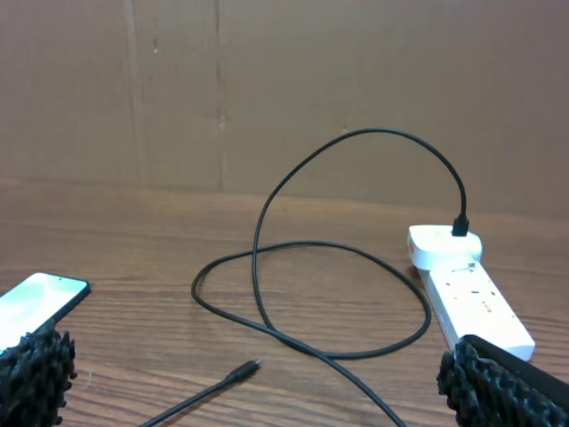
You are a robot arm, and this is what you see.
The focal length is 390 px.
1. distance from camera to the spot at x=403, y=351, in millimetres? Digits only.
338
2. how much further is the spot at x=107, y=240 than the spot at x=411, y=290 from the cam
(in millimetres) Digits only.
76
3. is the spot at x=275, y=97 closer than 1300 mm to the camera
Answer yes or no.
yes
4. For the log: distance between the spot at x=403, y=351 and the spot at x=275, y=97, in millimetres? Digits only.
394
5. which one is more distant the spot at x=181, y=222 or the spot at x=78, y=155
spot at x=78, y=155
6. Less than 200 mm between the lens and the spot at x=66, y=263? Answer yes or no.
no
